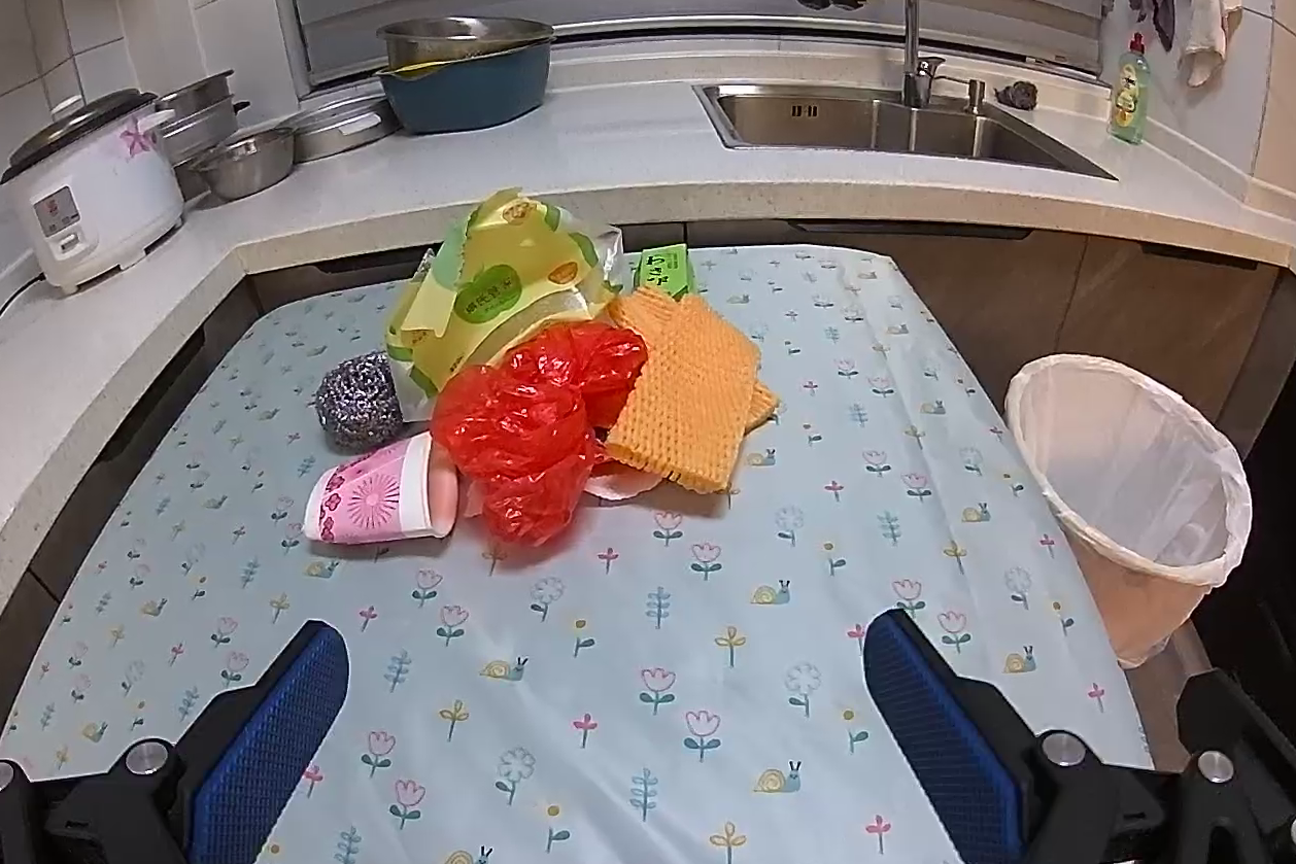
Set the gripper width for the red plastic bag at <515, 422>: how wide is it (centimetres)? 8.8cm
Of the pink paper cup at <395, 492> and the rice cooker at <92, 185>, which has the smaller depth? the pink paper cup
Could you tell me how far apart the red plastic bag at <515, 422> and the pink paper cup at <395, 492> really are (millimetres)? 83mm
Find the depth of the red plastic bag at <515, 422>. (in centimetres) 31.7cm
